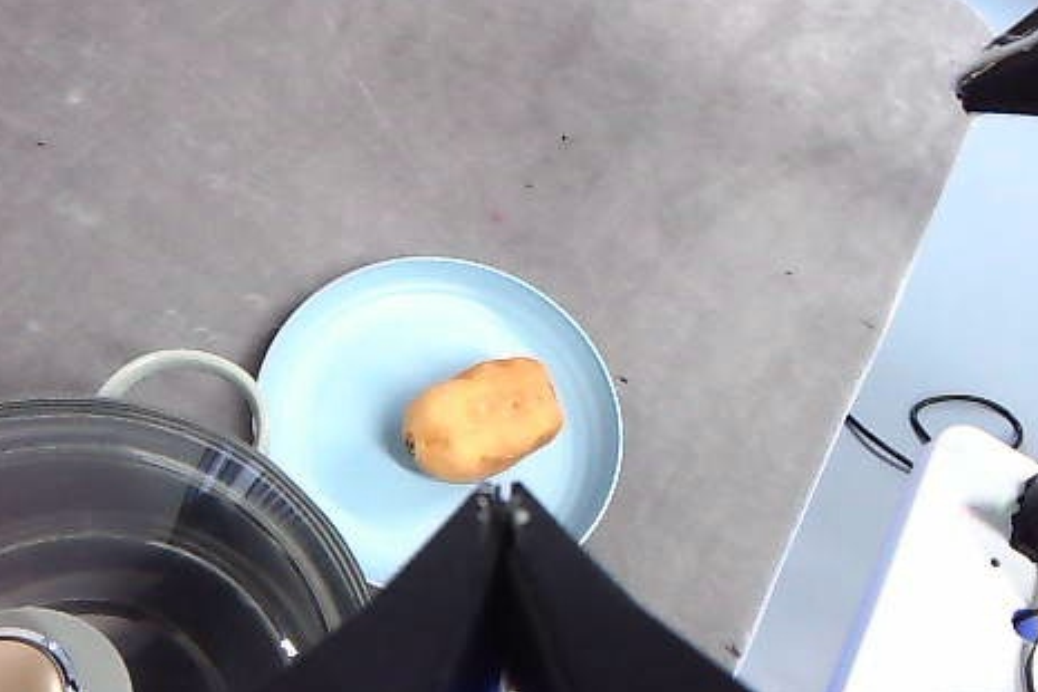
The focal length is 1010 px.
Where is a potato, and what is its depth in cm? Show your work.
Location: (478, 420)
Edges: (412, 454), (555, 387)
Apparent span = sqrt((555 - 412)**2 + (454 - 387)**2) = 158 px
True span ~ 8.8 cm
Depth = focal length * true span / apparent span = 1010 * 8.8 / 158 = 56.3 cm
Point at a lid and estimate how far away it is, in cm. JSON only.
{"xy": [106, 534], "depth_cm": 39.8}
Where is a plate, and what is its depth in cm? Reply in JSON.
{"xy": [351, 364], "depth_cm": 57.1}
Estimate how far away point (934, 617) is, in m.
0.604
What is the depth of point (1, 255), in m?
0.563
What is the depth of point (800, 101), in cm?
75.8
